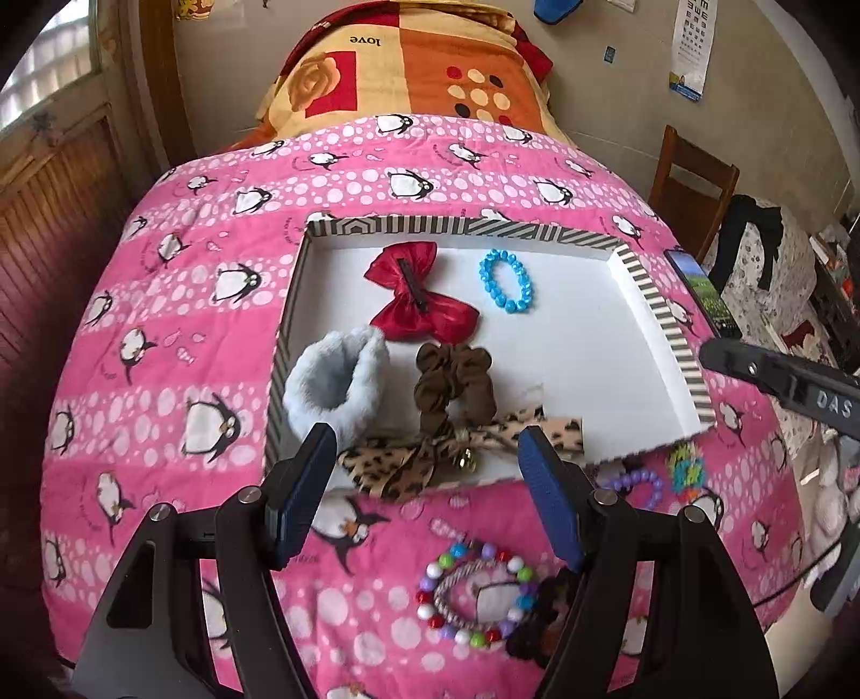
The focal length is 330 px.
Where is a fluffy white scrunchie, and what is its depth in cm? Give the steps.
Position in the image: (336, 384)
Opposite edges: (293, 368), (382, 397)
Size in the image = sqrt((382 - 293)**2 + (397 - 368)**2) = 94 px
Physical size ~ 5.2 cm
Depth = focal length * physical size / size in the image = 330 * 5.2 / 94 = 18.3 cm
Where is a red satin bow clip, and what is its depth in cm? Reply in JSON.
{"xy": [416, 312], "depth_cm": 24.9}
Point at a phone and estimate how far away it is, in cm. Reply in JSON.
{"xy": [697, 282], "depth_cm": 34.7}
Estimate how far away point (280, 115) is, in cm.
42.9
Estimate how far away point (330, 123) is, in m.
0.403
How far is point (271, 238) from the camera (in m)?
0.306
